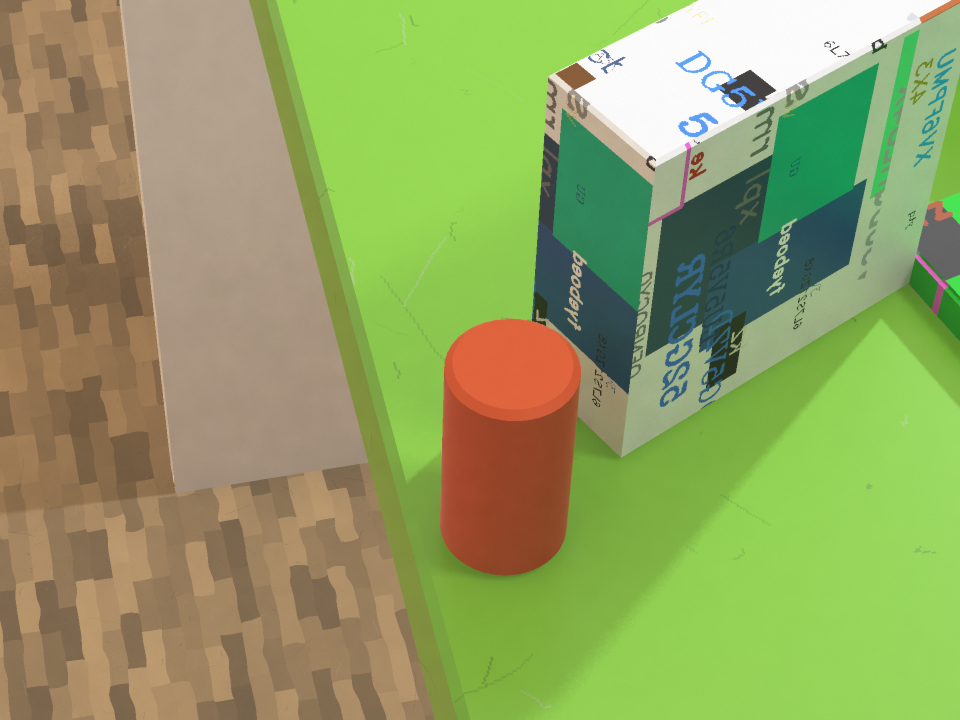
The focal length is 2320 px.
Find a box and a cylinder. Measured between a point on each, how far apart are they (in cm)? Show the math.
Box: at (734, 192), depth: about 42.1 cm
Cylinder: at (508, 445), depth: about 40.8 cm
Difference in the image plane: about 6.1 cm
Depth difference = 42.1 - 40.8 = 1.3 cm
Straight-line distance = sqrt(difference in the image plane^2 + depth difference^2) = sqrt(6.1^2 + 1.3^2) = 6.2 cm
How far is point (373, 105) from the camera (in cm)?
52.5
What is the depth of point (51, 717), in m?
1.232
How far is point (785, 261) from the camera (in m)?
0.450
